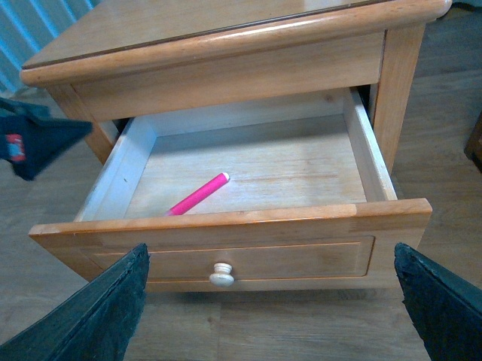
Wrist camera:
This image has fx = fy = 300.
For the jaws to point directly at the knob, the camera frame direction is down.
The lateral shift required before the jaws line up with the knob is 28 mm left.
To be in line with the drawer at (309, 214), the fingertips should slide 47 mm right.
